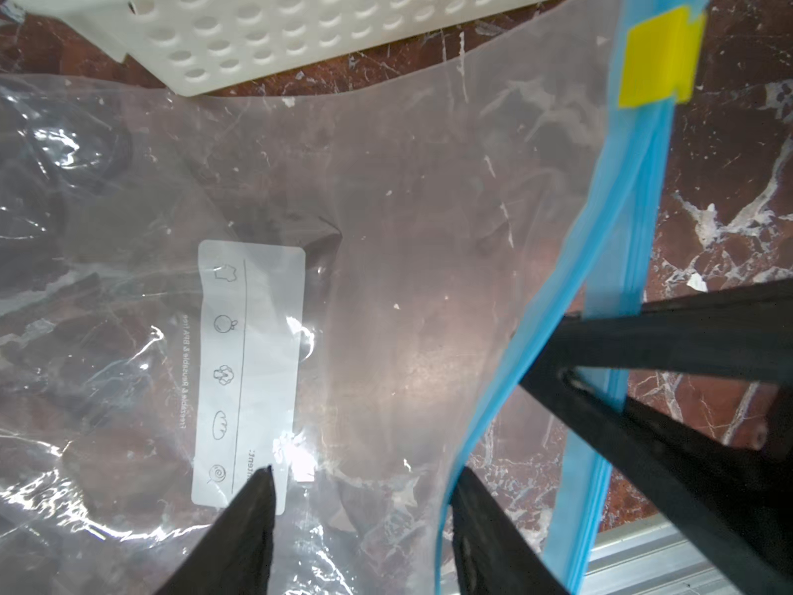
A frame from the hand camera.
- Tool tip moves 8 inches along its heading. Still short of the white perforated basket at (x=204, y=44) afterwards?
- No.
- side-to-side offset of the white perforated basket from fingertips
(Unit: inches) No need to be exact. Say it as you would aloud.
- Left by two inches.
- In this wrist-cam shot, should you move up or down to point straight at the white perforated basket?
- Up.
